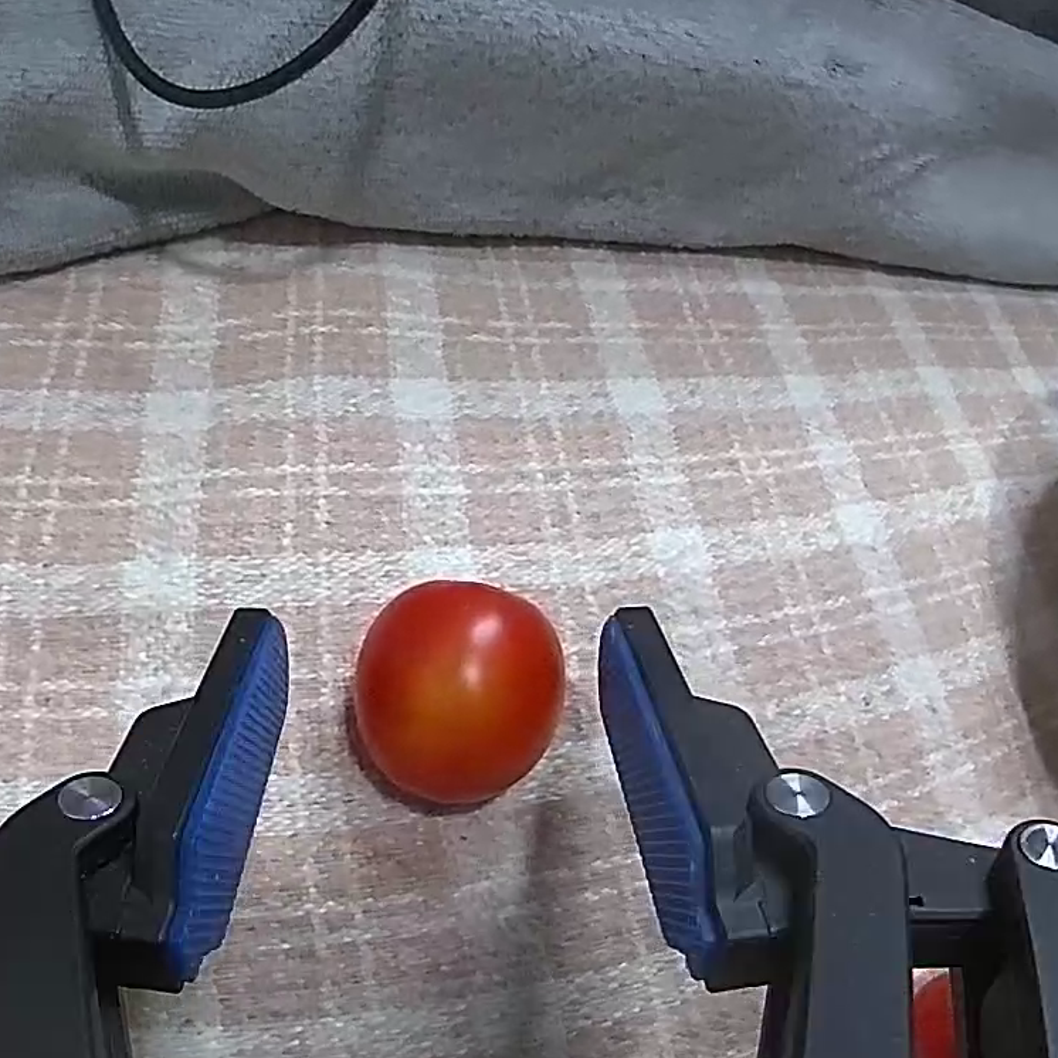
I'm curious how wide the cherry tomato at (457, 695) is. Give it in cm. 2.9 cm
